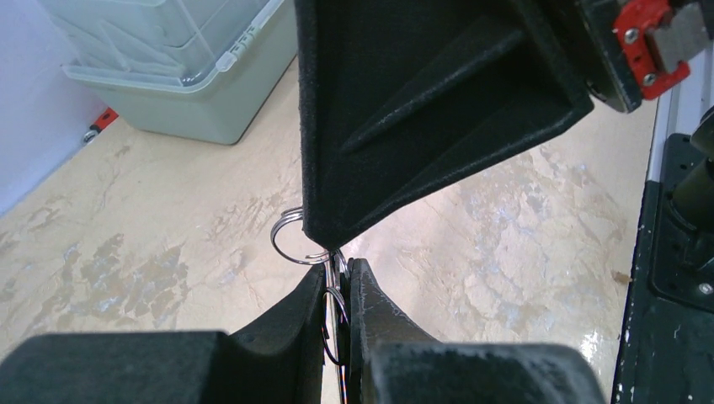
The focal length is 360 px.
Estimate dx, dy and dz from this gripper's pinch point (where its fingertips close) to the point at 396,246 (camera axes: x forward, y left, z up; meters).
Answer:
(0.228, -0.044, -0.018)

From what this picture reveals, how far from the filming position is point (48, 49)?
496 millimetres

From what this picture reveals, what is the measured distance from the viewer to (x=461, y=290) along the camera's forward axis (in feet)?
1.12

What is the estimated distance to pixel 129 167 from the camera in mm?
494

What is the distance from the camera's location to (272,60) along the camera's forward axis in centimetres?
50.8

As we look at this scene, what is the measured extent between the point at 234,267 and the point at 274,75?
0.955 ft

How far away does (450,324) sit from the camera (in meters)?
0.33

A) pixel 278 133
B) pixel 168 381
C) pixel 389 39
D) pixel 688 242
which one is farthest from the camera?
pixel 278 133

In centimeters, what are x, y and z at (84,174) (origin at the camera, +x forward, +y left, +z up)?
(49.9, 38.8, 4.3)

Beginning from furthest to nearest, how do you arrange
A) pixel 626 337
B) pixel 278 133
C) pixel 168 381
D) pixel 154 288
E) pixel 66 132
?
1. pixel 66 132
2. pixel 278 133
3. pixel 154 288
4. pixel 626 337
5. pixel 168 381

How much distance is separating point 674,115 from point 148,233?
63.7 centimetres

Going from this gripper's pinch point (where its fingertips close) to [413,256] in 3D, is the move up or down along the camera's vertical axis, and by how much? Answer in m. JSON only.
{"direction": "down", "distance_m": 0.028}

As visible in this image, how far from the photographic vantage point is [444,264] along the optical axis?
358 millimetres

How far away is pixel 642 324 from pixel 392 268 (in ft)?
0.71

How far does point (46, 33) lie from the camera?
48.8 centimetres

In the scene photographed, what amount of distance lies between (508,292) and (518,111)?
11.42 inches

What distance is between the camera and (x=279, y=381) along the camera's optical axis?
0.05 m

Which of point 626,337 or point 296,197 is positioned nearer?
point 626,337

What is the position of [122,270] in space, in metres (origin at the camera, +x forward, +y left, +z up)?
(0.403, 0.270, -0.074)

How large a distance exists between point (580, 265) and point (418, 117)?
0.33m

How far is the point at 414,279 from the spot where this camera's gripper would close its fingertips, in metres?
0.22

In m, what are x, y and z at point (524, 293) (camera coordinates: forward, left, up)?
(0.333, -0.149, -0.082)

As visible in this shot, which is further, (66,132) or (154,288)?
(66,132)

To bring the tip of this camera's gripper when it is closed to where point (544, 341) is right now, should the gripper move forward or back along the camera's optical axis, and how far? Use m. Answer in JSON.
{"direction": "forward", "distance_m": 0.160}

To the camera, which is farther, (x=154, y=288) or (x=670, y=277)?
(x=154, y=288)

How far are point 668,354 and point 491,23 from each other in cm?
34.6

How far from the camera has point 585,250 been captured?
34.8cm
